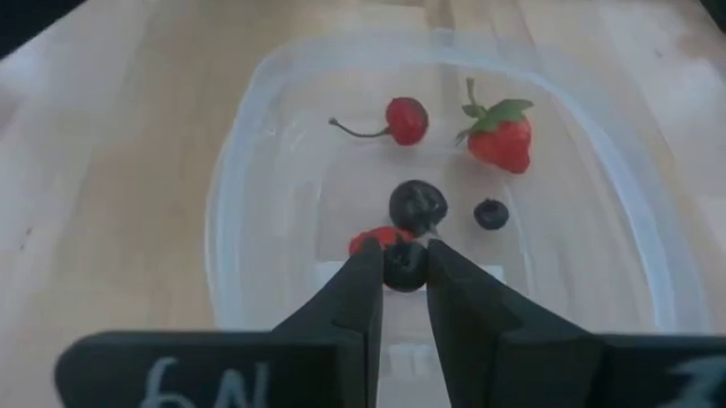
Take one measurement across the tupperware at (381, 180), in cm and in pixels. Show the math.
True span ≈ 24.3 cm
Edge pixels: (214, 179), (662, 182)
Span in pixels = √((662 − 214)² + (182 − 179)²) = 448 px
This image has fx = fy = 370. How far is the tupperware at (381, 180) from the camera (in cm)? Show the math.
Distance = focal length × true span ÷ span in pixels = 370 × 24.3 ÷ 448 = 20.1 cm
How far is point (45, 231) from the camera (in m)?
0.162
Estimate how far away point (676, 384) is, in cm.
3.5
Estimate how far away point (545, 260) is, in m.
0.174
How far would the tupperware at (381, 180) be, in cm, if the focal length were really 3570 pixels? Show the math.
Distance = focal length × true span ÷ span in pixels = 3570 × 24.3 ÷ 448 = 193.6 cm
